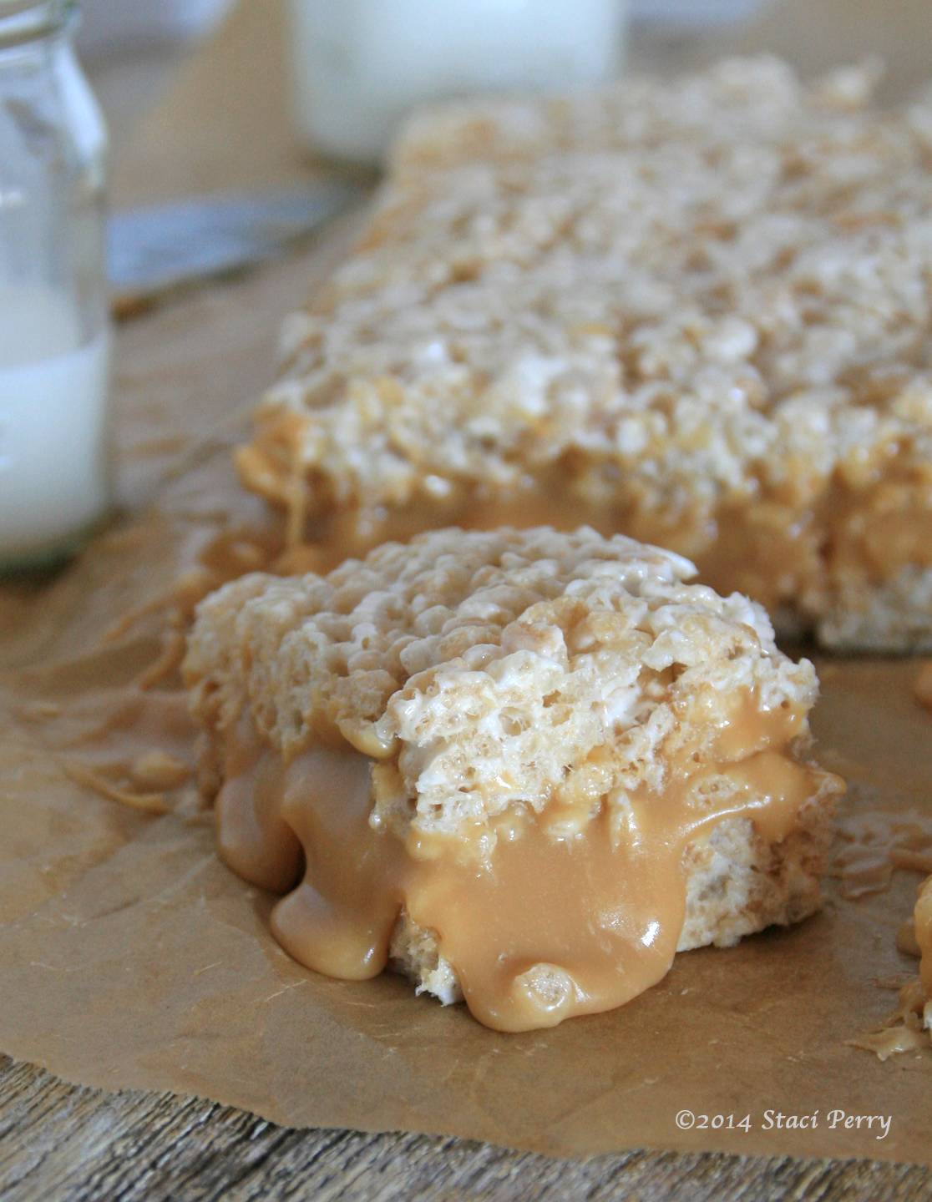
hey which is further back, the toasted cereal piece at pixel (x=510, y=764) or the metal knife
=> The metal knife.
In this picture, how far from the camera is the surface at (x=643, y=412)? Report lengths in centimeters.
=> 30.8 centimeters.
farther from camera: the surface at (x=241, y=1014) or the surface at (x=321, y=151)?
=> The surface at (x=321, y=151).
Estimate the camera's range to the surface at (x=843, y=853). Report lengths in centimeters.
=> 26.3 centimeters.
